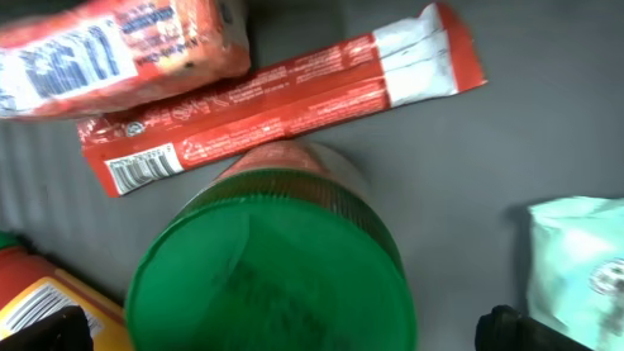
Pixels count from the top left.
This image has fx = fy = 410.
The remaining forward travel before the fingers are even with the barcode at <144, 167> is 7.8 cm.
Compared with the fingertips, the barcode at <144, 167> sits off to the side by 5.7 cm left.
